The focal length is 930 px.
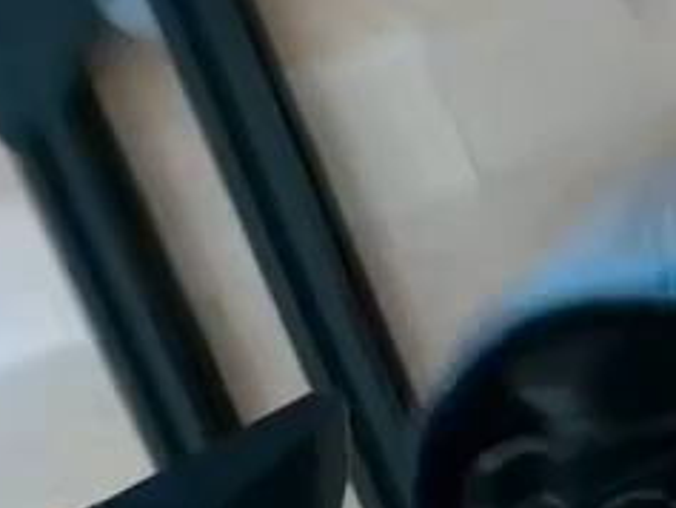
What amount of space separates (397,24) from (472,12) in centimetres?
2.1

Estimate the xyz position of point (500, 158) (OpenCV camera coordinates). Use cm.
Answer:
(4.6, -2.7, 25.6)

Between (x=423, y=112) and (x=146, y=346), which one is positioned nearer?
(x=423, y=112)

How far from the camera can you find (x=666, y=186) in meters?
0.24

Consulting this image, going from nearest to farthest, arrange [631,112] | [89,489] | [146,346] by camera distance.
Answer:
[631,112] < [146,346] < [89,489]

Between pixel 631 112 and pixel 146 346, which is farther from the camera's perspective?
pixel 146 346

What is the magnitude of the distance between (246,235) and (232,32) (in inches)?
2.21

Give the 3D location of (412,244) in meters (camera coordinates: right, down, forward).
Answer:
(0.022, -0.003, 0.270)

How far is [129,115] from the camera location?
294 millimetres

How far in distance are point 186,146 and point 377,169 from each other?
0.06 meters

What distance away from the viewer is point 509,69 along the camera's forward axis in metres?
0.25

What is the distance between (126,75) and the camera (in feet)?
0.95

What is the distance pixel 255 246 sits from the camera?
272 mm

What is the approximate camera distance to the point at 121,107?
29.4 cm

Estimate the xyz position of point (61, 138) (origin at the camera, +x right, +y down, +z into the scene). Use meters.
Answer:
(-0.076, -0.033, 0.289)

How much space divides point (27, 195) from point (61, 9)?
0.06m

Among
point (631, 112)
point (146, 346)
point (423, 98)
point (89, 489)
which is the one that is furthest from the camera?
point (89, 489)

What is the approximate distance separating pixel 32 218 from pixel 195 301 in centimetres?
5.3

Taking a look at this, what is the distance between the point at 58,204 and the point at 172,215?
0.03 metres

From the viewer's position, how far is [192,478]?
0.09 m

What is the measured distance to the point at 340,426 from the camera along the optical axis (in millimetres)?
106

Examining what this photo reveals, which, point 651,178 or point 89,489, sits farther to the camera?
point 89,489

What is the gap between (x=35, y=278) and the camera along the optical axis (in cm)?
30.7
